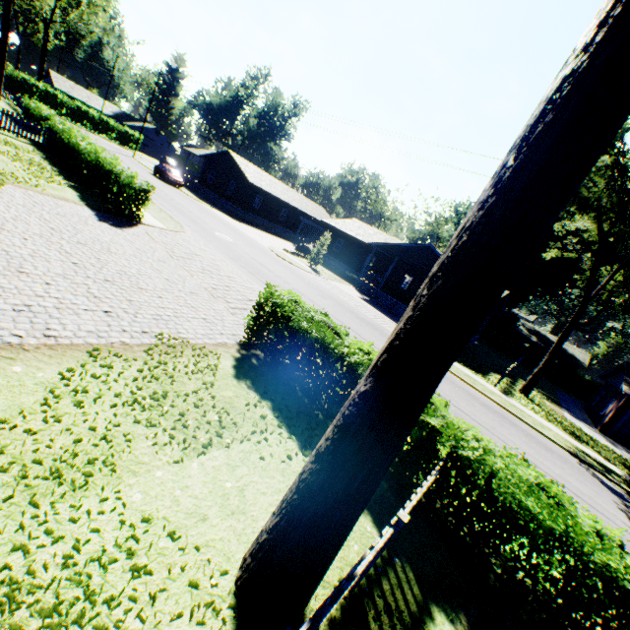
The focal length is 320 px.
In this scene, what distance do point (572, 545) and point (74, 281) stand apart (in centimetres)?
1071

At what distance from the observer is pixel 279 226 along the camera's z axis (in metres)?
45.7

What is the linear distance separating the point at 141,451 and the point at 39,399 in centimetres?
155

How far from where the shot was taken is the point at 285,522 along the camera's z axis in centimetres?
309

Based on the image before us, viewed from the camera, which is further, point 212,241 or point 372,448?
point 212,241

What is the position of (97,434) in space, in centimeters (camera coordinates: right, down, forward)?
(-292, 161, 423)

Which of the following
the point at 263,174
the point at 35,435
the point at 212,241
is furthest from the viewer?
the point at 263,174

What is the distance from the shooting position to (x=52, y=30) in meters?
73.0

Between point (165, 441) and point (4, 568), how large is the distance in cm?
203

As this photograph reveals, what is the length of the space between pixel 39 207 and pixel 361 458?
13405mm

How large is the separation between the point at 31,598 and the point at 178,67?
334 feet

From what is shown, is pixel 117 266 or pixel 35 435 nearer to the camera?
pixel 35 435

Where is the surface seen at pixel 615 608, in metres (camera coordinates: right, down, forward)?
(4.04, 3.94, 4.23)

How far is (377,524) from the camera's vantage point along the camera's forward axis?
5.16 meters

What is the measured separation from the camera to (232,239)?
22953 millimetres

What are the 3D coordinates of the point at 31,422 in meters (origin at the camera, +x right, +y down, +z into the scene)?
(-3.55, 1.35, 3.95)

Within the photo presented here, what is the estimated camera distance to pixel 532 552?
4652 mm

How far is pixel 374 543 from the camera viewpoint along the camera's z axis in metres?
3.12

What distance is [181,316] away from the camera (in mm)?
8422

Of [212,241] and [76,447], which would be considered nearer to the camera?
[76,447]

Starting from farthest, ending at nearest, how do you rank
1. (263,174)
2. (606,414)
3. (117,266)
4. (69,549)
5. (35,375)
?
(263,174), (606,414), (117,266), (35,375), (69,549)

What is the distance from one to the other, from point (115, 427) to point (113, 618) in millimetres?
2302

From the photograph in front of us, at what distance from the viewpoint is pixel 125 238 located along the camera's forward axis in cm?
1191
